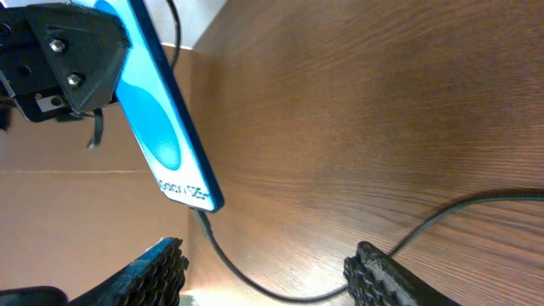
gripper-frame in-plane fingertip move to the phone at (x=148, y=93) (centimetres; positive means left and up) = [6.7, 3.8]
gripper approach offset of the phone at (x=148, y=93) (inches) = 3.1
